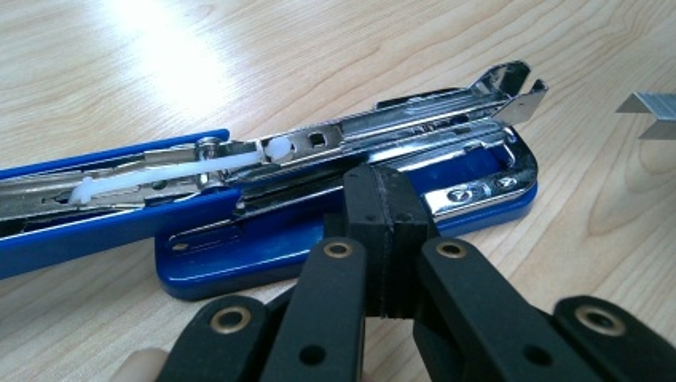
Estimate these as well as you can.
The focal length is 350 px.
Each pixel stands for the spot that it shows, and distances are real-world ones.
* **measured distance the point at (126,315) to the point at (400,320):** 8.3 centimeters
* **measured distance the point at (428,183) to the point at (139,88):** 14.0 centimeters
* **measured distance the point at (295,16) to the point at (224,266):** 15.7 centimeters
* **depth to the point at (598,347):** 4.9 centimeters
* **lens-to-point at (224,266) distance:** 10.3 centimeters
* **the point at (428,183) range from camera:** 11.5 centimeters
